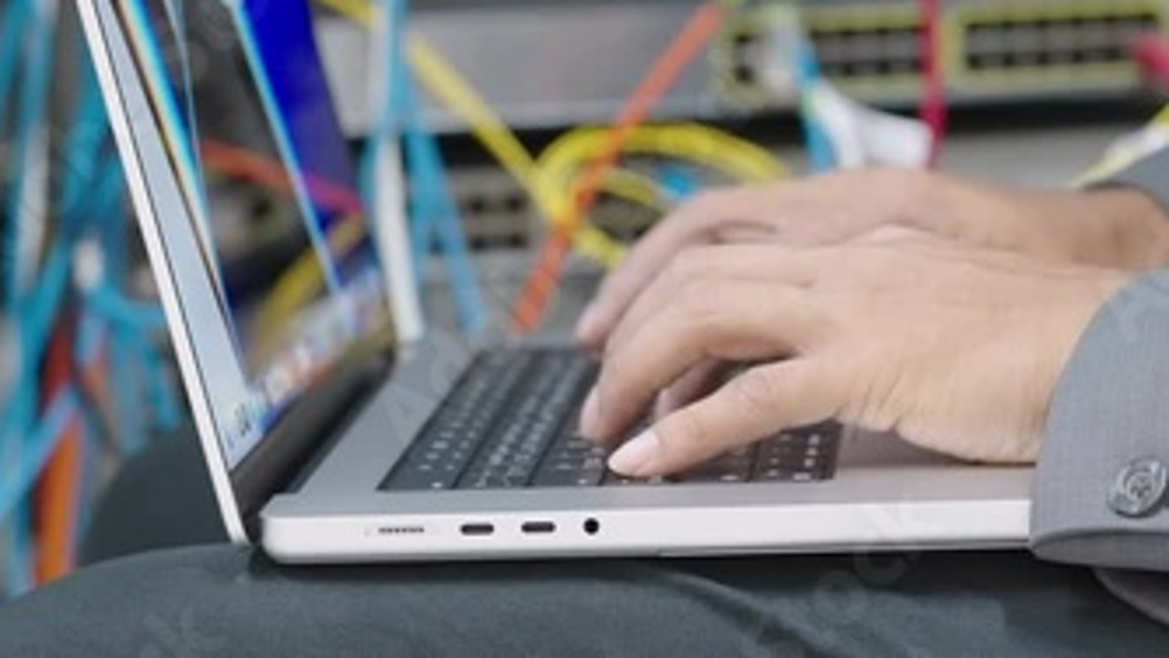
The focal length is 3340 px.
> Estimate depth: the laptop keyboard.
94.6 cm
